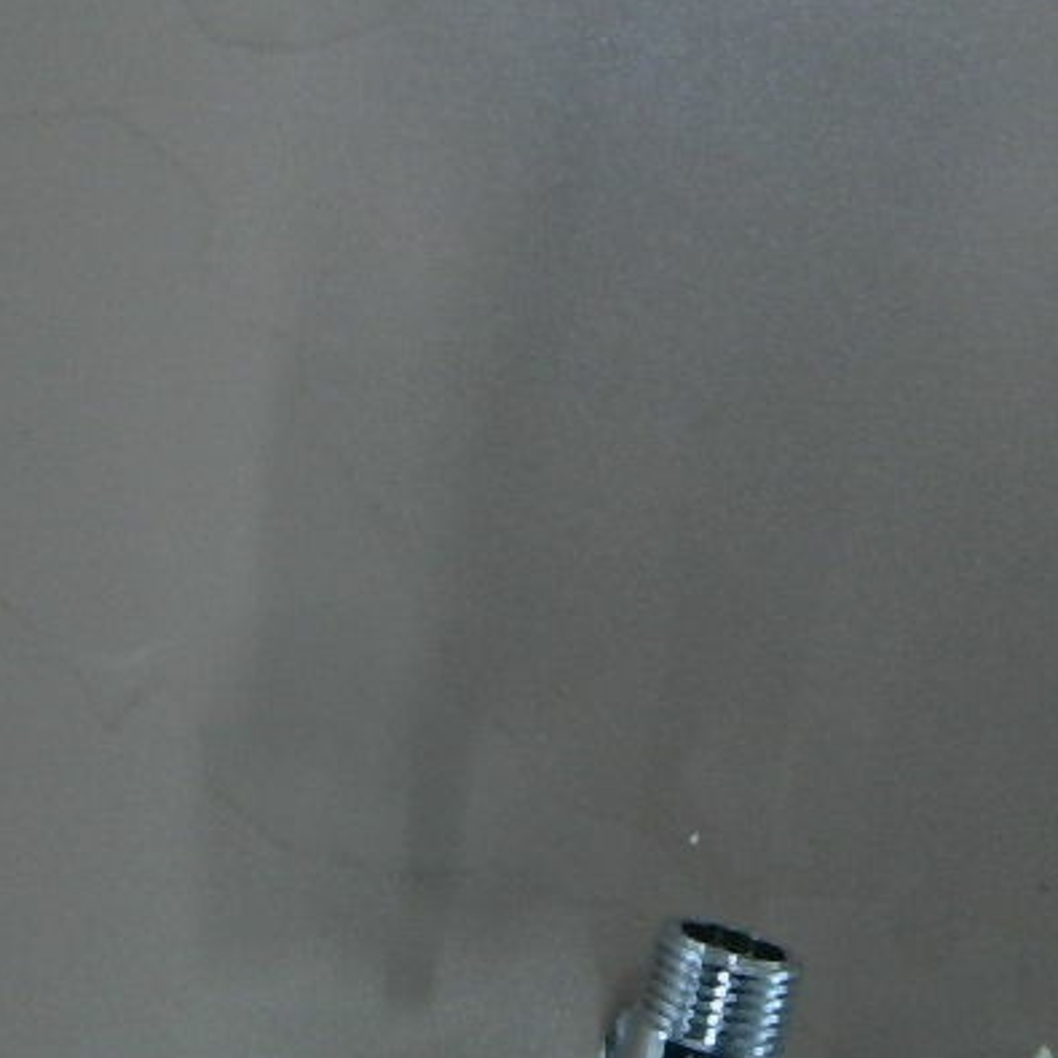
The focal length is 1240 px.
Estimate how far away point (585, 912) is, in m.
0.197
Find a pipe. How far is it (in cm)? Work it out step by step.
Pixel: (708, 1024)
Edge pixels: (626, 1007), (778, 1051)
Size in the image = √((778 − 626)² + (1051 − 1007)²) = 158 px
Physical size ≈ 2.2 cm
Distance from the camera = focal length × physical size ÷ size in the image = 1240 × 2.2 ÷ 158 = 17.3 cm
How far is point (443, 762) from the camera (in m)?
0.198
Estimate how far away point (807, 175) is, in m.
0.205
